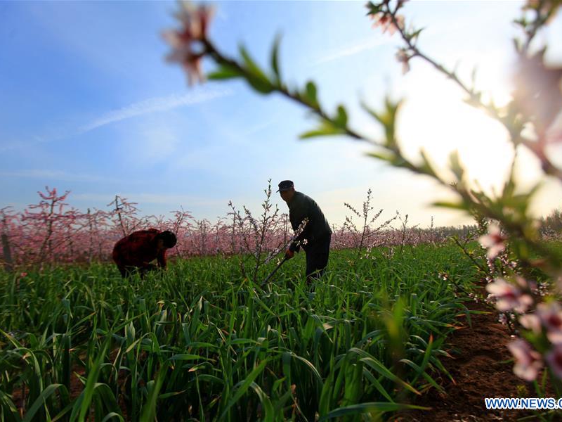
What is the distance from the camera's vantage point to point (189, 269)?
268 inches

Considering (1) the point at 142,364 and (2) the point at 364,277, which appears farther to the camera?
(2) the point at 364,277

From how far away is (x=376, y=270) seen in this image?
602 cm

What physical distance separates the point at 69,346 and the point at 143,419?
4.45ft

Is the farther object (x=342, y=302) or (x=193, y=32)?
(x=342, y=302)

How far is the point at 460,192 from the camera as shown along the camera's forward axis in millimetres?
620

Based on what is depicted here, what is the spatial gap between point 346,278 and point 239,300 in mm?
1655

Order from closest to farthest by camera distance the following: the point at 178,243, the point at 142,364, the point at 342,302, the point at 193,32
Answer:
the point at 193,32, the point at 142,364, the point at 342,302, the point at 178,243

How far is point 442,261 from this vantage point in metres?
7.23

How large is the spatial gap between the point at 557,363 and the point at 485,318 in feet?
13.5

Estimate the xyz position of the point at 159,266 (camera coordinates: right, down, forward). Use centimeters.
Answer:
(-260, 119, 707)

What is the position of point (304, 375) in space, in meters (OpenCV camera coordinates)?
(0.16, 1.12, 2.26)

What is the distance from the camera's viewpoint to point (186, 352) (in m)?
2.45

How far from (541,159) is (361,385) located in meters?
1.83

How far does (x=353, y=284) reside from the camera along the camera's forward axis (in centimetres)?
486

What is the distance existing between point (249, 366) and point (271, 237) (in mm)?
12522

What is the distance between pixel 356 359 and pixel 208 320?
4.44 feet

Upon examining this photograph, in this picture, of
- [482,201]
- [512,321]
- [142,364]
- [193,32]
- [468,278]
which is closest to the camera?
[193,32]

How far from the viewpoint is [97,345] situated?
304 centimetres

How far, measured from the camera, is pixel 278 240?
17562 millimetres

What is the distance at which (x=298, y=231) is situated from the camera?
18.6 ft

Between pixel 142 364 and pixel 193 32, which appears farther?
pixel 142 364

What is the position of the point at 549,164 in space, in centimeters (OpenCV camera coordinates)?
(48, -8, 59)
